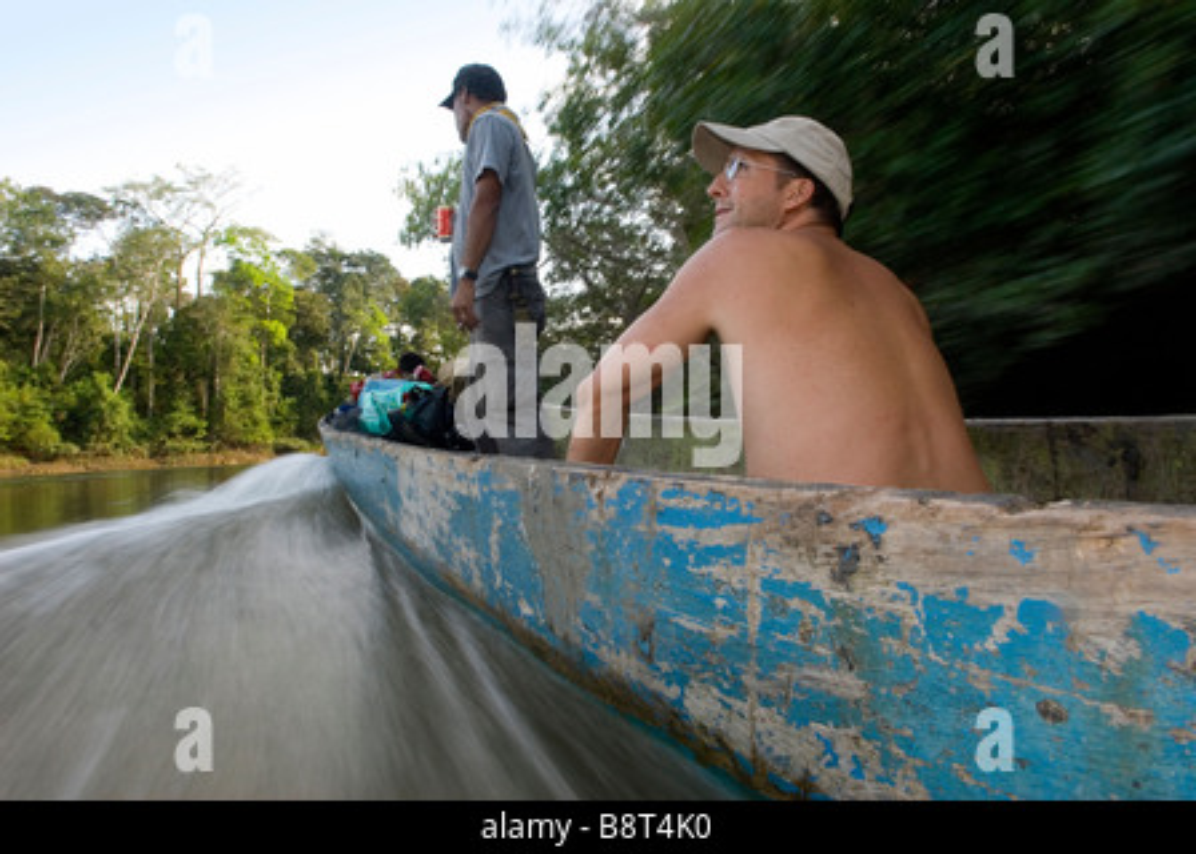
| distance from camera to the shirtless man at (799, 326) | 1.13 metres |
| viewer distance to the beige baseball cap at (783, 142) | 1.34 metres |
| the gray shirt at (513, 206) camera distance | 2.53 metres |
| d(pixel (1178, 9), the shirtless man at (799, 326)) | 0.86 metres |
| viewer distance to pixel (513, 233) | 2.52 metres |
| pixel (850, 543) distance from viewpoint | 0.87 metres |
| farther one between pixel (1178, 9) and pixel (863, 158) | pixel (863, 158) |
